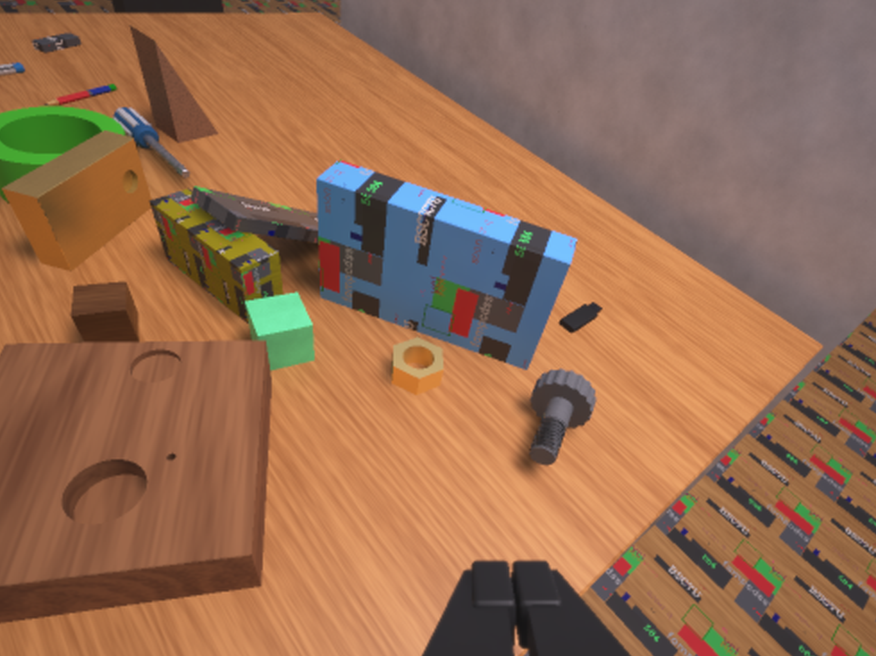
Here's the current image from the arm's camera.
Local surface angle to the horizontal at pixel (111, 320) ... 88°
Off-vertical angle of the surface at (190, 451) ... 90°
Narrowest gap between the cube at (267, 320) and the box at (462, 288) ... 4 cm
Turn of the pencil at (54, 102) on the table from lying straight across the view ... 61°
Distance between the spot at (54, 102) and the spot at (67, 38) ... 18 cm
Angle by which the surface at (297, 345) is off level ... 90°
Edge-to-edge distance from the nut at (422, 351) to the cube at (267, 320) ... 6 cm
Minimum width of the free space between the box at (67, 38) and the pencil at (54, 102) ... 13 cm
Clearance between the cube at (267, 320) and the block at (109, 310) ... 8 cm
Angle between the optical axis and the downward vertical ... 47°
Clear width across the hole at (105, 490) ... 4 cm
